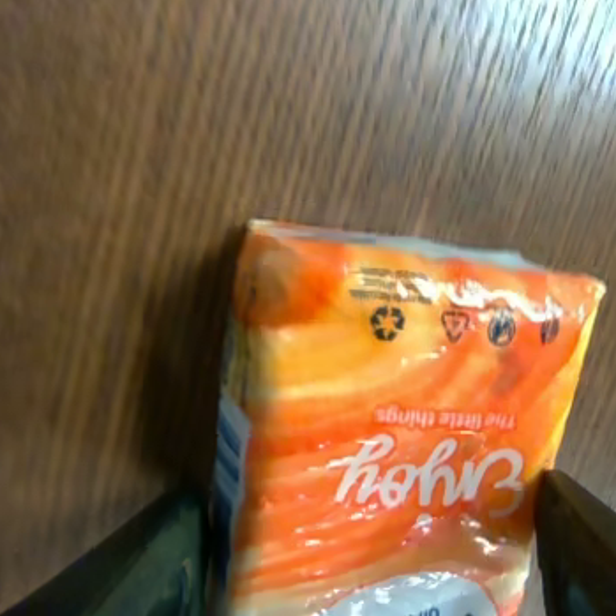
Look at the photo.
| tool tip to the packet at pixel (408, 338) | 1.4 in |
